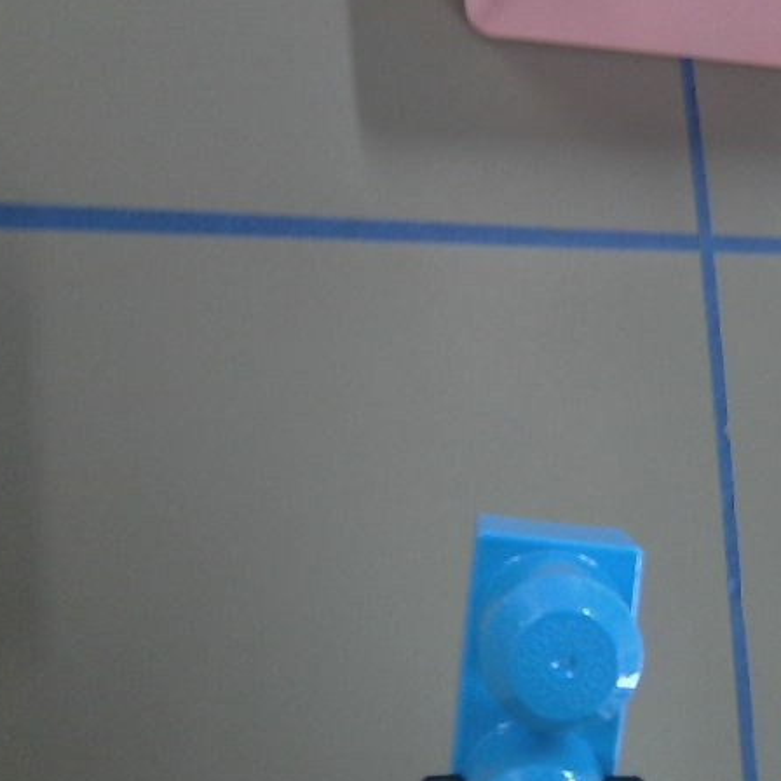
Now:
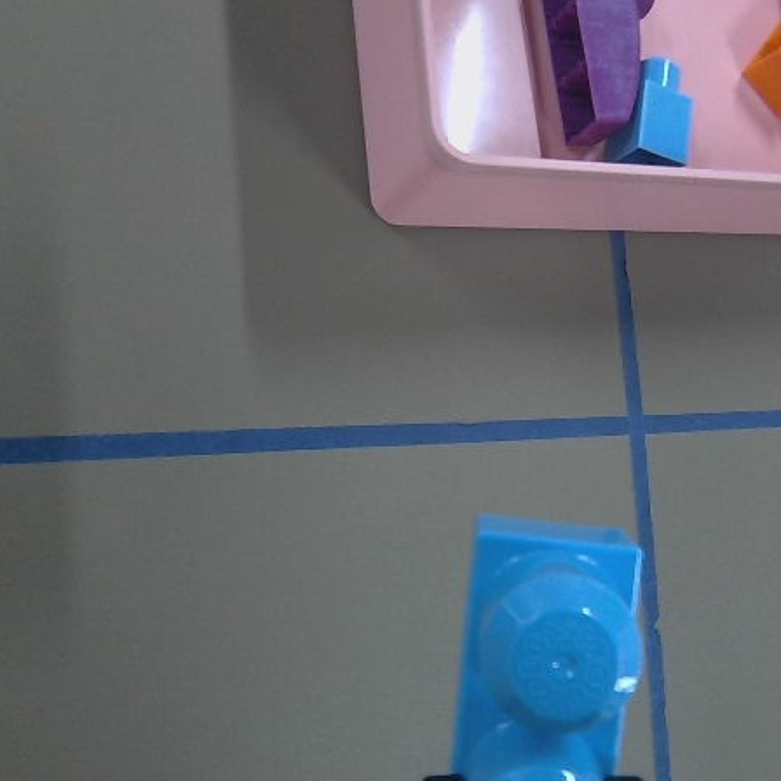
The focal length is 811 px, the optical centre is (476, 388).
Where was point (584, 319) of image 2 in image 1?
[658, 141]
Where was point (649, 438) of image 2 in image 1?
[718, 256]
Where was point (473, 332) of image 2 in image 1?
[558, 144]
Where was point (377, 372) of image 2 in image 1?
[474, 175]
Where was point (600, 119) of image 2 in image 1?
out of view
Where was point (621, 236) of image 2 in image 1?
[690, 64]
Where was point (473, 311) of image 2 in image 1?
[558, 125]
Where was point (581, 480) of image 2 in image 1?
[657, 290]
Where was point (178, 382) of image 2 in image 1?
[298, 171]
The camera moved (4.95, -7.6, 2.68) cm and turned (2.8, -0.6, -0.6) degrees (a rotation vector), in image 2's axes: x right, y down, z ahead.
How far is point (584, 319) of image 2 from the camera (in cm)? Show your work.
Same point in image 1: (658, 141)
Lens distortion: small
Corrected for the turn = (658, 141) rotated by (-2.8, 0.6, 0.6) degrees = (667, 185)
Disparity in y = 185 - 319 = -134 px
Pixels from centre = 185 - 388 = -203 px
Depth = (focal length * move down - pixels from centre * move ahead) / disparity = (811 * (-7.6) - (-203) * 2.68) / (-134) = (-6163.6 - (-544.04)) / (-134) = -5619.56 / (-134) = 41.9 cm
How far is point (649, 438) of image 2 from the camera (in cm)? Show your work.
Same point in image 1: (718, 256)
Lens distortion: small
Corrected for the turn = (718, 256) rotated by (-2.8, 0.6, 0.6) degrees = (727, 299)
Disparity in y = 299 - 438 = -139 px
Pixels from centre = 299 - 388 = -89 px
Depth = (focal length * move down - pixels from centre * move ahead) / disparity = (811 * (-7.6) - (-89) * 2.68) / (-139) = (-6163.6 - (-238.52)) / (-139) = -5925.08 / (-139) = 42.6 cm
